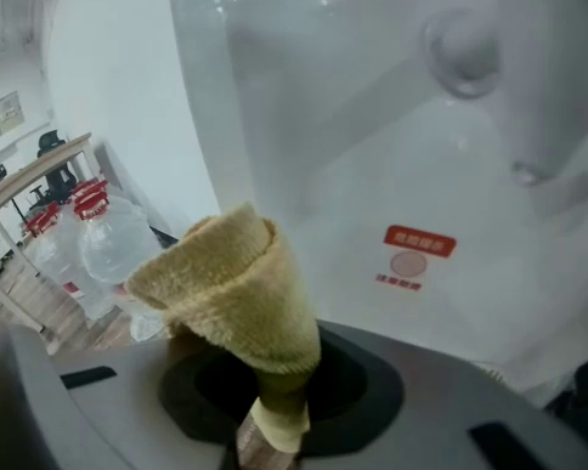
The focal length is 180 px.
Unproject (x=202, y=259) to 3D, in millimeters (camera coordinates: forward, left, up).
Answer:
(58, 31, -8)

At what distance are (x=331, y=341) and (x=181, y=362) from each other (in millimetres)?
64

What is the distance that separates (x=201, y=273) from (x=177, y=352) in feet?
0.134

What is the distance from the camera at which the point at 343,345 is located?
73mm

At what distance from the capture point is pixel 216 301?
57mm

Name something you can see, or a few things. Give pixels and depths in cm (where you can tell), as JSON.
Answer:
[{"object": "white water dispenser", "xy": [429, 166]}, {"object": "folded yellow cloth", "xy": [241, 288], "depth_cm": 5.9}]

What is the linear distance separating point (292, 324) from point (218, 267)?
0.122 feet

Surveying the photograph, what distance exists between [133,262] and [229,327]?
64.9 cm

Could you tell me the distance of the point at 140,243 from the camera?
19.93 inches

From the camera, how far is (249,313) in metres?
0.062

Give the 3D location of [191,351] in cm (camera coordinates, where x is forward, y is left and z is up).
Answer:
(6.5, 4.3, -5.0)

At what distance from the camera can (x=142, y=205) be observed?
2.452ft

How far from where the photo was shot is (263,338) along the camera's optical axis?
0.213ft

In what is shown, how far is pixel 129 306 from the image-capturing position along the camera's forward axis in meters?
0.531

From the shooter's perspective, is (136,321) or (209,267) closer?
(209,267)

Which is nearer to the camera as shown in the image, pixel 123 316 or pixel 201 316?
pixel 201 316

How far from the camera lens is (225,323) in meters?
0.059
